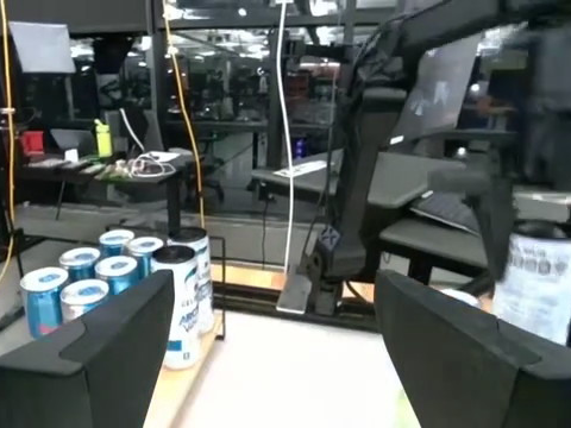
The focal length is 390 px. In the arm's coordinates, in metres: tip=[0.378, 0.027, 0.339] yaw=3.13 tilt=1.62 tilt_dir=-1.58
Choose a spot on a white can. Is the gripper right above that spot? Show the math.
White can: at (192, 237)
Where the gripper would land: below the image
Error right in the image ≈ -0.067 m
Error up in the image ≈ 0.394 m
Image right, in the arm's axes = (cos(yaw), sin(yaw)) = (cos(3.13), sin(3.13)) = (-1.000, 0.012)
Image up, in the arm's axes = (-sin(yaw), cos(yaw)) = (-0.012, -1.000)
Move = error right * image right + error up * image up = -0.067 * (-1.000, 0.012) + 0.394 * (-0.012, -1.000) = (0.062, -0.395) m
Target = tip + move = (0.378, 0.027) + (0.062, -0.395) = (0.440, -0.368) m
Distance to move = sqrt(0.062^2 + (-0.395)^2) = 0.400 m
Lined up (within 0.02 m)? 0.400 >= 0.02, so no
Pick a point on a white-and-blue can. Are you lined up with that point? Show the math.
White-and-blue can: at (118, 268)
Where the gripper would land: below the image
Error right in the image ≈ -0.154 m
Error up in the image ≈ 0.343 m
Image right, in the arm's axes = (cos(yaw), sin(yaw)) = (cos(3.13), sin(3.13)) = (-1.000, 0.012)
Image up, in the arm's axes = (-sin(yaw), cos(yaw)) = (-0.012, -1.000)
Move = error right * image right + error up * image up = -0.154 * (-1.000, 0.012) + 0.343 * (-0.012, -1.000) = (0.150, -0.345) m
Target = tip + move = (0.378, 0.027) + (0.150, -0.345) = (0.528, -0.318) m
Distance to move = sqrt(0.150^2 + (-0.345)^2) = 0.376 m
Lined up (within 0.02 m)? 0.376 >= 0.02, so no
